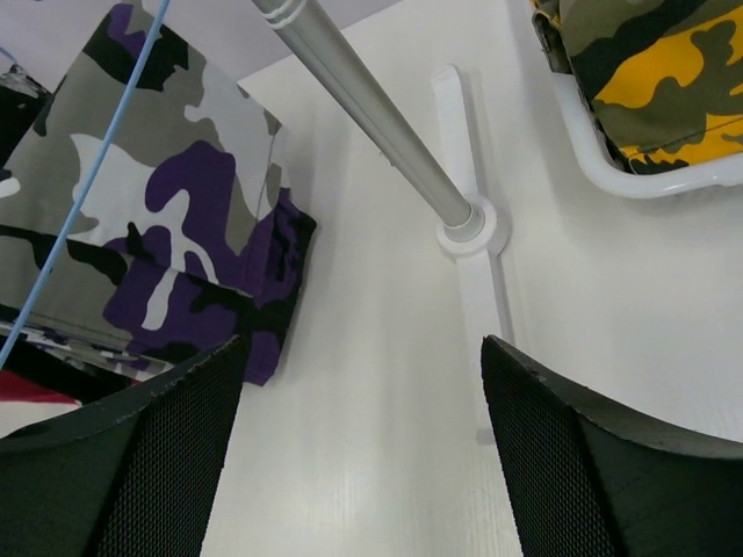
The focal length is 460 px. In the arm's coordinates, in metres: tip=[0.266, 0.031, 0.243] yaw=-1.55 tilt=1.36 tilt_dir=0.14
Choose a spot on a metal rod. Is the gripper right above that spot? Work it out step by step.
Metal rod: at (300, 22)
Where the gripper would land: (512, 432)
Gap right in the image ≈ -0.018 m
Gap up in the image ≈ 0.142 m
Image right, in the arm's axes = (cos(yaw), sin(yaw)) = (cos(-1.55), sin(-1.55)) = (0.021, -1.000)
Image up, in the arm's axes = (-sin(yaw), cos(yaw)) = (1.000, 0.021)
Move = gap right · image right + gap up · image up = -0.018 · (0.021, -1.000) + 0.142 · (1.000, 0.021) = (0.142, 0.021) m
Target = tip + move = (0.266, 0.031) + (0.142, 0.021) = (0.408, 0.052) m
Length of the move = √(0.142² + 0.021²) = 0.144 m
Lined up (within 0.02 m)? 0.144 ≥ 0.02, so no
